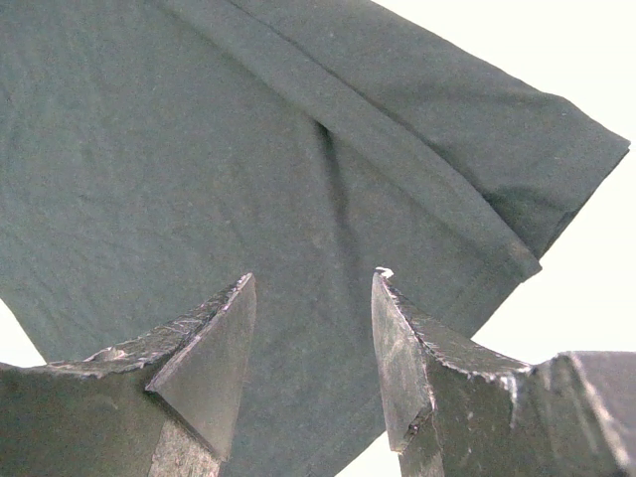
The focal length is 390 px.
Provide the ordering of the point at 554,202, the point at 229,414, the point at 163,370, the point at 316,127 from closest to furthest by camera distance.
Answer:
the point at 163,370, the point at 229,414, the point at 554,202, the point at 316,127

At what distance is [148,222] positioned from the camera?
318mm

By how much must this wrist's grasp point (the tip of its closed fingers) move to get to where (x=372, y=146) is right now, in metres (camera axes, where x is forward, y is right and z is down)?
(0.092, 0.034, -0.074)

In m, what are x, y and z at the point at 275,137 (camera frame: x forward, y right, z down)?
(0.280, -0.036, -0.071)

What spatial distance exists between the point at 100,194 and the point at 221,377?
0.296 metres

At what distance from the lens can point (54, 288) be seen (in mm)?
353

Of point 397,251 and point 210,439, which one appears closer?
point 210,439

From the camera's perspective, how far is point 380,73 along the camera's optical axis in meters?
0.253

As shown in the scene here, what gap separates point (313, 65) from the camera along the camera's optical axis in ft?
0.858

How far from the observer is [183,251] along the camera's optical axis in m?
0.306

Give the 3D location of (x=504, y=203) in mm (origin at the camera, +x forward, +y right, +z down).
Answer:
(224, 103, -19)

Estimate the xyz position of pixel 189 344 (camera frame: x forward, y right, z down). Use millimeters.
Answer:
(84, -29, 23)

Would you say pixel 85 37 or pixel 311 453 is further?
pixel 85 37

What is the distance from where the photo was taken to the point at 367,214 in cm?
25.8

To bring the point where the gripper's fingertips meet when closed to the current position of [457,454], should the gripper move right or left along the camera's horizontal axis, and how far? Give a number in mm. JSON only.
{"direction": "right", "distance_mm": 25}

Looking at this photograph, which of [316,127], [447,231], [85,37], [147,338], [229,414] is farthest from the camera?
[85,37]

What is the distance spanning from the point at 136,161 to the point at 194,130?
61 millimetres

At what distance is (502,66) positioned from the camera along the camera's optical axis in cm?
23.3

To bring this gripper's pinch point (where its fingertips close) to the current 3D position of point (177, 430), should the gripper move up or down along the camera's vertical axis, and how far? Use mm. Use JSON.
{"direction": "down", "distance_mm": 19}

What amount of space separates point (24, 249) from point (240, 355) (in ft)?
1.167

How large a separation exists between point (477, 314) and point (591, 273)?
2.60 inches

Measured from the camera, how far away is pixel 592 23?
21.7cm

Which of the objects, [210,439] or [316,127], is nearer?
[210,439]

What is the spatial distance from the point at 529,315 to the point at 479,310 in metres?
0.028

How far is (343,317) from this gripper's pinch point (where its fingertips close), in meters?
0.120

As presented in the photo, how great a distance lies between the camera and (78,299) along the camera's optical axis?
0.343 meters

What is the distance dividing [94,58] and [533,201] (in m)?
0.366
